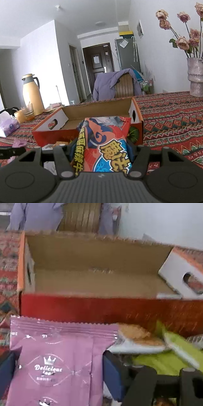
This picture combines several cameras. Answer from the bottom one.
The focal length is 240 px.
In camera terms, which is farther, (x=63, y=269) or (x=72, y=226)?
(x=72, y=226)

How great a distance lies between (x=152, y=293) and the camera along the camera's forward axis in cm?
45.1

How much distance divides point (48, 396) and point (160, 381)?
0.198 ft

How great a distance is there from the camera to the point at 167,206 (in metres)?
1.437

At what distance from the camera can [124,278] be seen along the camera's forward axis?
0.487 meters

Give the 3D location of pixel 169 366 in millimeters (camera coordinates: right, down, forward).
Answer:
(71, 63, 229)

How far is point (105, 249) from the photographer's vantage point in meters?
0.470

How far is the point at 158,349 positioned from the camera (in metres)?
0.236

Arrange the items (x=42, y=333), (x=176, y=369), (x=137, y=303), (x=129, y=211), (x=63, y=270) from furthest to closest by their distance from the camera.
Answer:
1. (x=129, y=211)
2. (x=63, y=270)
3. (x=137, y=303)
4. (x=176, y=369)
5. (x=42, y=333)

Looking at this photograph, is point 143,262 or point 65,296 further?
point 143,262

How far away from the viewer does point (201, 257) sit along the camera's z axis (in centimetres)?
80.4

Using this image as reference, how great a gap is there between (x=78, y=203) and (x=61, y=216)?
0.122 meters

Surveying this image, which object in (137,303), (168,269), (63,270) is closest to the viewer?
(137,303)

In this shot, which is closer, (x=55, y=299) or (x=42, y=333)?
(x=42, y=333)

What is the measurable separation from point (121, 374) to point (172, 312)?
8.11 inches

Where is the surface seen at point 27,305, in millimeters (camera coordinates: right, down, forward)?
(-75, 2, 232)

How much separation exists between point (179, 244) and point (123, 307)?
4.087 feet

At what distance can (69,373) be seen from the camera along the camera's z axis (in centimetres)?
13.0

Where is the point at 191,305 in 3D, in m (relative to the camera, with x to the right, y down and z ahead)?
(0.120, 0.002, 0.298)

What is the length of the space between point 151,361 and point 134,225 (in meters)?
1.820

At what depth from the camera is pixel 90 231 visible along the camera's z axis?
1.283m

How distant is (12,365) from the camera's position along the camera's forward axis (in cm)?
12.2

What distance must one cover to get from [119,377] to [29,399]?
0.051 m
